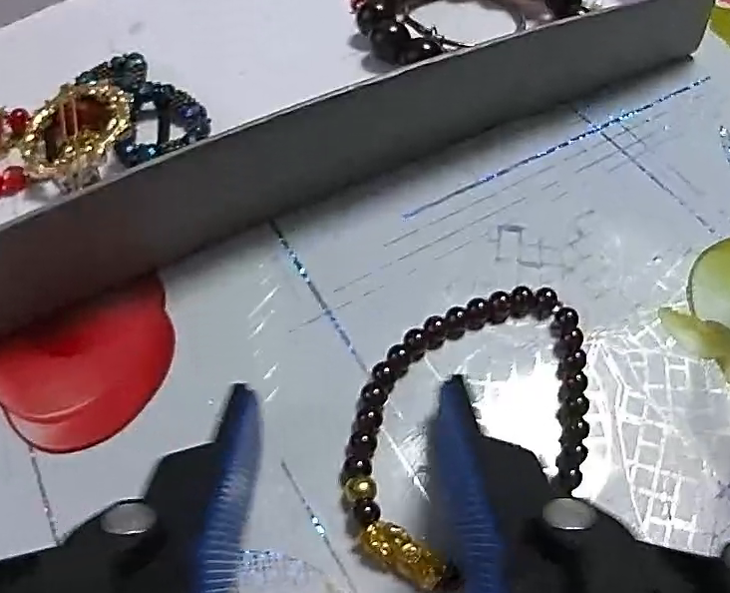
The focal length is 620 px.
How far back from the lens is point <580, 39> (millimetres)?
164 millimetres
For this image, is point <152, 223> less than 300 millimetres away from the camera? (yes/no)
Yes
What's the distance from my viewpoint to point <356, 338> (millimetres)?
143 millimetres
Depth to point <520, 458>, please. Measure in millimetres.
96 millimetres
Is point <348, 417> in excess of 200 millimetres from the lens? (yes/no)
No
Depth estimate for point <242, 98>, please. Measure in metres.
0.192 metres
